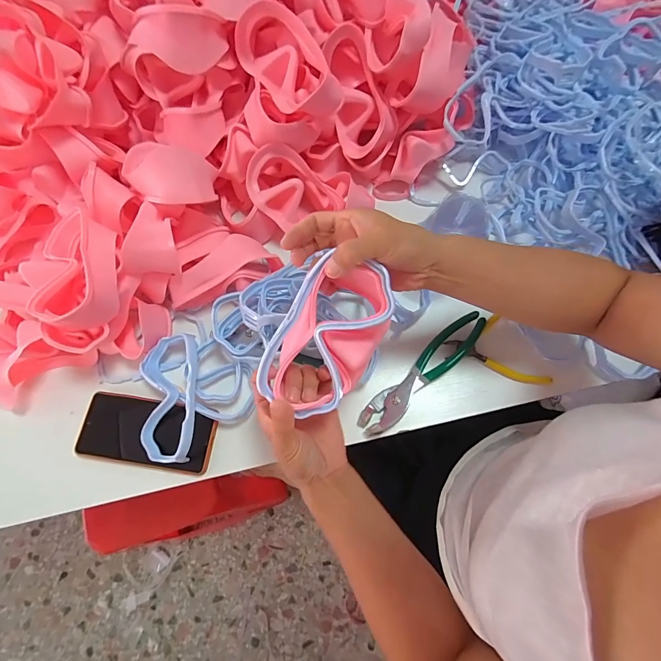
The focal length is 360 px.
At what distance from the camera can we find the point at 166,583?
41.92 inches

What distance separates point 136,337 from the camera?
18.65 inches

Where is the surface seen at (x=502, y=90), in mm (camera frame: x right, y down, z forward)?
(240, -337, 507)

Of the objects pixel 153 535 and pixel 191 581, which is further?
pixel 191 581

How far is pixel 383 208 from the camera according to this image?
1.803 ft

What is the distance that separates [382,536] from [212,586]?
1017 millimetres

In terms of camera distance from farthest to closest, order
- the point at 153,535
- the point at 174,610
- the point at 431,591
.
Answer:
the point at 174,610 > the point at 153,535 > the point at 431,591

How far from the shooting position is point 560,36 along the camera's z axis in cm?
50.1

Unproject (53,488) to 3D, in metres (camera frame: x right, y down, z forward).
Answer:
(-0.331, 0.188, 0.427)

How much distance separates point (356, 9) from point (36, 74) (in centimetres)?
38.9

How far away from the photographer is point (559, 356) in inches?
17.66

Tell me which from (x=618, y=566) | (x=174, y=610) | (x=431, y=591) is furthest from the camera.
(x=174, y=610)

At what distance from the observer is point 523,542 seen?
26.1 centimetres

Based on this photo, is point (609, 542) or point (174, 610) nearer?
point (609, 542)

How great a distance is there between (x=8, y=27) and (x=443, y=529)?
0.779 m

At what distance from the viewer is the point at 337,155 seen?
1.680 ft

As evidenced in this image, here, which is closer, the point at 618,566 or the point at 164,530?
the point at 618,566

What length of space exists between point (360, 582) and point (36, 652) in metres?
1.347

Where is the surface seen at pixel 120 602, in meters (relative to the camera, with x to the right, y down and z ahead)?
(-0.625, 0.809, 1.067)

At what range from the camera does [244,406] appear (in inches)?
16.85

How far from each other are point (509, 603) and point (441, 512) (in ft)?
0.814

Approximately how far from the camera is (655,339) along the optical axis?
0.306m

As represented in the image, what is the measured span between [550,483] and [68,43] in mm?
665
